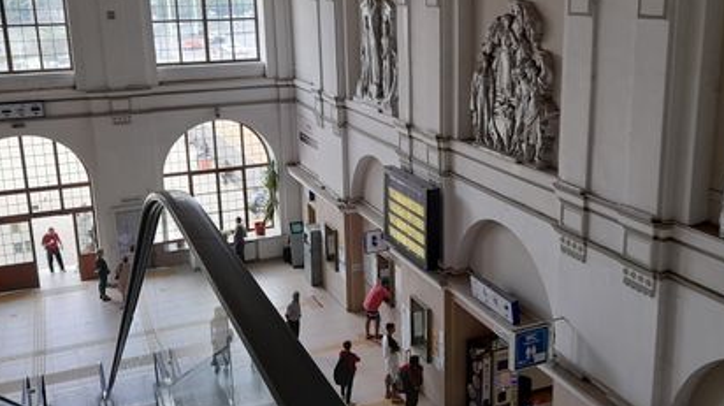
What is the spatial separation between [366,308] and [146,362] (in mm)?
4417

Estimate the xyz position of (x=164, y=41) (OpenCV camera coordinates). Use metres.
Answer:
(-4.56, -3.74, 18.05)

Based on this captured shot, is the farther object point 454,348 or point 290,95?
point 290,95

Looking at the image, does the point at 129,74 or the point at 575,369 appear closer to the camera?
the point at 575,369

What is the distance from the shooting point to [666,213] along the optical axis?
22.1 ft

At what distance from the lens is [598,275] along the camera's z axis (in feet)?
25.3

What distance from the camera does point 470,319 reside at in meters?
11.4

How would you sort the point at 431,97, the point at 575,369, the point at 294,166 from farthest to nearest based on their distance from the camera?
the point at 294,166
the point at 431,97
the point at 575,369

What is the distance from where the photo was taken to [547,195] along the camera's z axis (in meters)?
8.61

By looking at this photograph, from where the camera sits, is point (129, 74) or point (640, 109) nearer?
point (640, 109)

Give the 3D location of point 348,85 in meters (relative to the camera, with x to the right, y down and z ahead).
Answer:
(-0.25, -2.27, 14.87)

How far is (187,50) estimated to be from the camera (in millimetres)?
18309

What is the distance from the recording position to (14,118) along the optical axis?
16984mm

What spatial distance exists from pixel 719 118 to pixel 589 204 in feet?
5.34

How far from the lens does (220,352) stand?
17.2ft

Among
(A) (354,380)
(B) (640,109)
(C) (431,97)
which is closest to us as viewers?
(B) (640,109)

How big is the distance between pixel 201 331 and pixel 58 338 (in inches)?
426

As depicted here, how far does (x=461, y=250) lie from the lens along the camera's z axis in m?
11.0

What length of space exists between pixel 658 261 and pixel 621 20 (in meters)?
2.22

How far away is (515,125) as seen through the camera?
9.22 metres

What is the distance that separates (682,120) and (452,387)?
6.38 meters

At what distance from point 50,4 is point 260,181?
632 cm

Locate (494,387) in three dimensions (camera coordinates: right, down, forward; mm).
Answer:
(1943, 2694, 11340)
